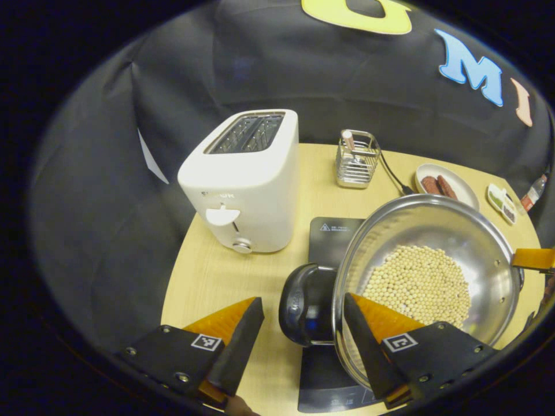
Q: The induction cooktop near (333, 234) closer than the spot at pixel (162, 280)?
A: yep
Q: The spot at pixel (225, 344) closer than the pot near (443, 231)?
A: yep
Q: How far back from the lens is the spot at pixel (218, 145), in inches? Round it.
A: 9 in
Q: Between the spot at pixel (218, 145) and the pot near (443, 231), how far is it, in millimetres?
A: 356 mm
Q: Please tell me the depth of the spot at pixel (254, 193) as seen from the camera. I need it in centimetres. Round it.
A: 18 cm
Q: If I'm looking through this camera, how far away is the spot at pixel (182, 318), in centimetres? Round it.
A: 21 cm
